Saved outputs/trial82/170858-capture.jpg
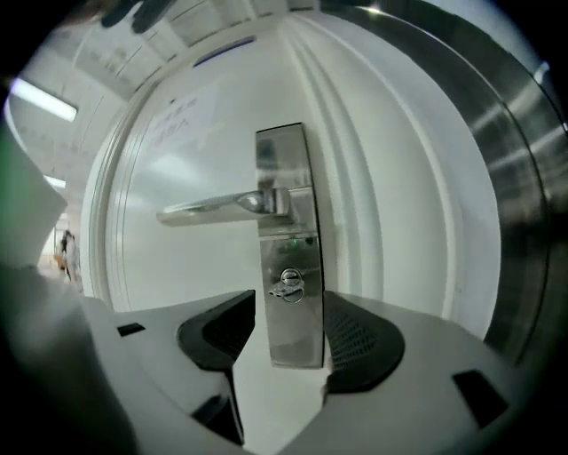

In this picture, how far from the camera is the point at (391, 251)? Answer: 97 millimeters
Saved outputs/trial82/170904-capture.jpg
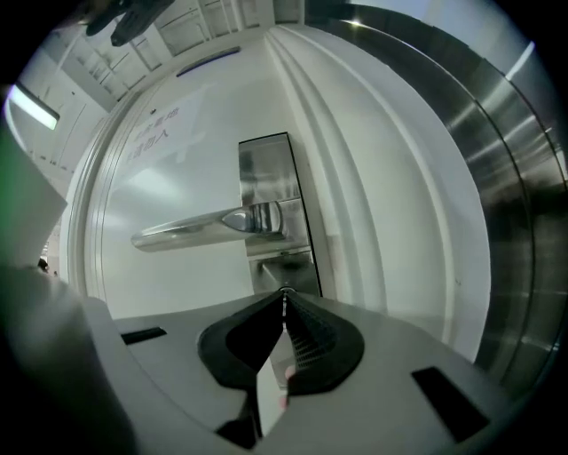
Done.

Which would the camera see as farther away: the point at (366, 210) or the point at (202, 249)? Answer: the point at (202, 249)
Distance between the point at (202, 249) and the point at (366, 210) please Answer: 183 millimeters
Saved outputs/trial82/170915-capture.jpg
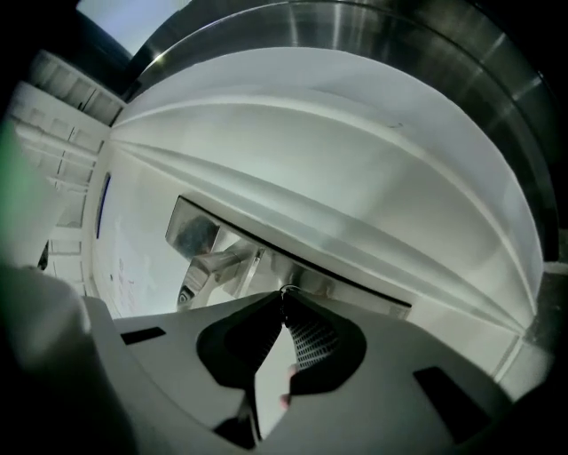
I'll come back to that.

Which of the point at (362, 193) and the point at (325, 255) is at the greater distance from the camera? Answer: the point at (325, 255)
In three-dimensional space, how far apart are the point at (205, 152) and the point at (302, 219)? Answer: 124 millimeters
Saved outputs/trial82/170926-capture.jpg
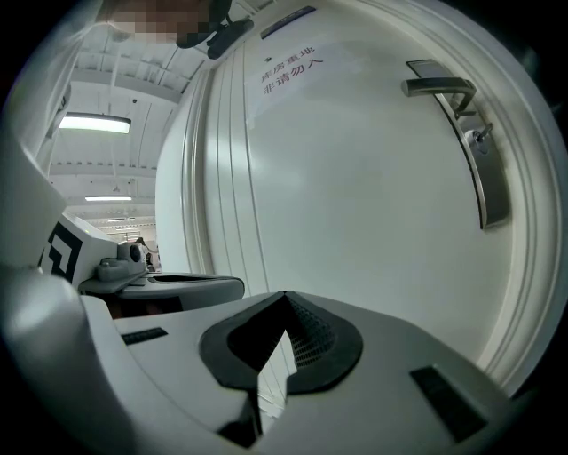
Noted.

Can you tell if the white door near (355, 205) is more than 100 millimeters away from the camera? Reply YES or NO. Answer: YES
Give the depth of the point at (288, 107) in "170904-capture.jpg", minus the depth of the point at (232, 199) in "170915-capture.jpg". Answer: 53 millimeters
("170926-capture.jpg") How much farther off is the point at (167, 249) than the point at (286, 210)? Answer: 456 millimeters
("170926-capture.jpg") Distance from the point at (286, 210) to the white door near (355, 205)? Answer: 133 millimeters
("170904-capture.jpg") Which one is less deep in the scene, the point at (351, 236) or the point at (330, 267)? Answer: the point at (351, 236)
